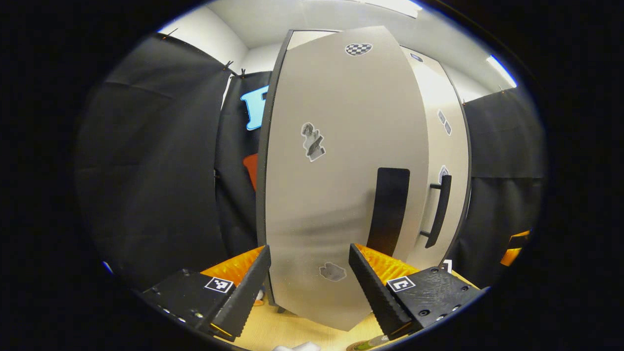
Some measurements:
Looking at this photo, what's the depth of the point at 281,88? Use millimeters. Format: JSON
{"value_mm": 272}

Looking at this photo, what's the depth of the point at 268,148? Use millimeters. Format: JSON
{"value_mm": 283}

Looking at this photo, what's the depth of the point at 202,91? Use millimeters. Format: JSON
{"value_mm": 613}

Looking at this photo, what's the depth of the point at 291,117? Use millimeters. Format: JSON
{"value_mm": 264}

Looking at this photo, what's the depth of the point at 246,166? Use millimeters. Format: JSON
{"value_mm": 886}

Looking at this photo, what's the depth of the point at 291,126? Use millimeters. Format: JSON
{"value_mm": 264}

